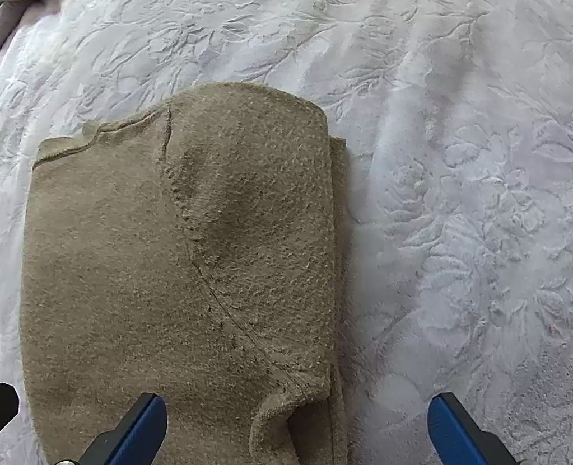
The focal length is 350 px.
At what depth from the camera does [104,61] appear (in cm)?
27.5

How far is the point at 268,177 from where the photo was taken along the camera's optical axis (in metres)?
0.189

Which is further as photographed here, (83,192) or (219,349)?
(83,192)

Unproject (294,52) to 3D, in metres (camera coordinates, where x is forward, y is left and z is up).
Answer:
(0.229, -0.005, 0.134)

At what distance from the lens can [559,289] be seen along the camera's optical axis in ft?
0.505

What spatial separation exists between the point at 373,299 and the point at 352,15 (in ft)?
0.724

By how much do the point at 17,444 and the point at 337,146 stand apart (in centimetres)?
36.1

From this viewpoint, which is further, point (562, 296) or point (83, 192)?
point (83, 192)

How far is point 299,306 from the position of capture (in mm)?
165

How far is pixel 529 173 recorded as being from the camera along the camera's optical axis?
0.182 meters

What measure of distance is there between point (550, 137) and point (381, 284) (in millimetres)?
168

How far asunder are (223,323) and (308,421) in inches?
2.55

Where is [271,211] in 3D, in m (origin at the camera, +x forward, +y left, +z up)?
(0.184, 0.008, 0.011)

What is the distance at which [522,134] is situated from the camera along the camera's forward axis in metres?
0.190

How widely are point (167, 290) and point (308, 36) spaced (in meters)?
0.206

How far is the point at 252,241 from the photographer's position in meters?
0.179

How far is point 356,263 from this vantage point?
0.187 metres

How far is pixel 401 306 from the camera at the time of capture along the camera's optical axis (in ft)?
0.574

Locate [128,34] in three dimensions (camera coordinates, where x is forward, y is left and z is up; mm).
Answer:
(278, 154, 206)

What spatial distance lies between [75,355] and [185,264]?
97 millimetres
